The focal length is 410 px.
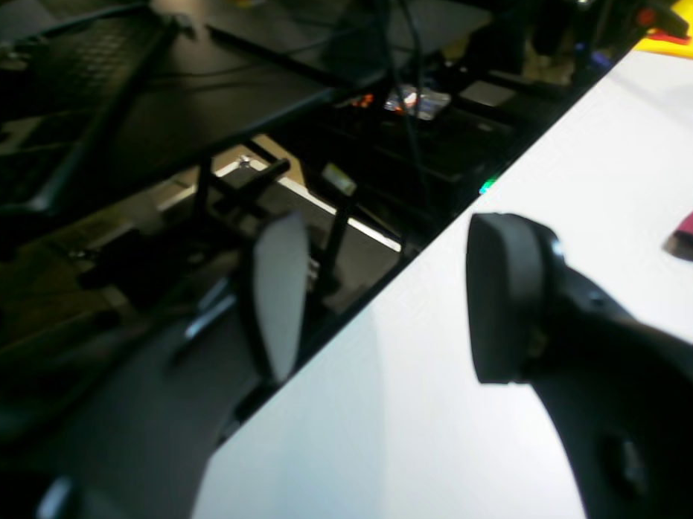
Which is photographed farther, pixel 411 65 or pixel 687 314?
pixel 411 65

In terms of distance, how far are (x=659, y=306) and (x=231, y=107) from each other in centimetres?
41.1

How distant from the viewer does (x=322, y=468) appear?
253 millimetres

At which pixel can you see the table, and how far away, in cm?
(428,408), 26.6 cm

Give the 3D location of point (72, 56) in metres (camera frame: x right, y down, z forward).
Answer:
(-0.337, -0.252, 0.541)

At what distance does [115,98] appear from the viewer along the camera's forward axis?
43.2 cm

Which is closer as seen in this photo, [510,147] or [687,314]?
[687,314]

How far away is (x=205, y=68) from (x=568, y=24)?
0.63 meters

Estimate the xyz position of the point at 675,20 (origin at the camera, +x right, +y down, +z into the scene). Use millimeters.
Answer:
(491, -359, 551)

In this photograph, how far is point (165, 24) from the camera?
0.55 m

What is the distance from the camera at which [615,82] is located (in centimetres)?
52.2

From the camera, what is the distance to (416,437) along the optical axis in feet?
0.83

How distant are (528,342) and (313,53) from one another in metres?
0.45

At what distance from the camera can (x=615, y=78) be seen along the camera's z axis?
53.1 centimetres

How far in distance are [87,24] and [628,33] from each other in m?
0.84

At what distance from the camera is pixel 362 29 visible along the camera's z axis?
478mm

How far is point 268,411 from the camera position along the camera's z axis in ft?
0.94

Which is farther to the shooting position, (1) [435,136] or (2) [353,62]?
(1) [435,136]
